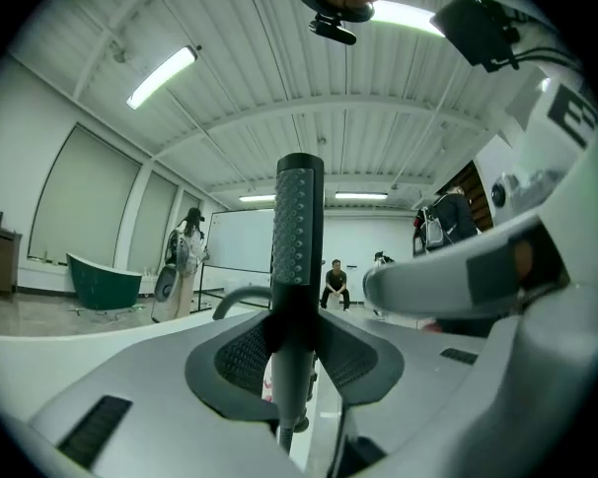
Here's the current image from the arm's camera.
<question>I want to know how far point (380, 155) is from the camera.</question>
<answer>299.1 cm</answer>
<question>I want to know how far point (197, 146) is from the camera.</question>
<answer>262.0 cm</answer>
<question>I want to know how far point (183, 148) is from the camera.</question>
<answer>257.2 cm</answer>
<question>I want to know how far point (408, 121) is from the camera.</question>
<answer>199.1 cm</answer>
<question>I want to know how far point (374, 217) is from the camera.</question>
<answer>528.1 cm</answer>
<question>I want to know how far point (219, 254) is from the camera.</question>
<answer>261.1 cm</answer>
